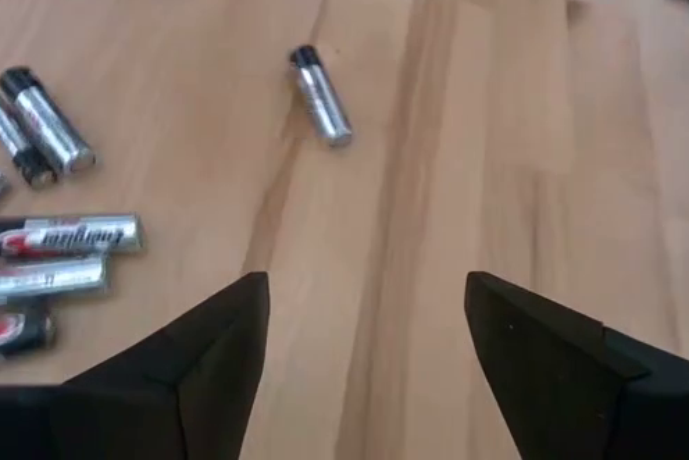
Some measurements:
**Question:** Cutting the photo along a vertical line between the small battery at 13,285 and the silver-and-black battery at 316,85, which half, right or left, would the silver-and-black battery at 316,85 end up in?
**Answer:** Right.

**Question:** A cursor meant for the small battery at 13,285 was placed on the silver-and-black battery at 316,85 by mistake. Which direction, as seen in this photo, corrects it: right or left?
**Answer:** Left.

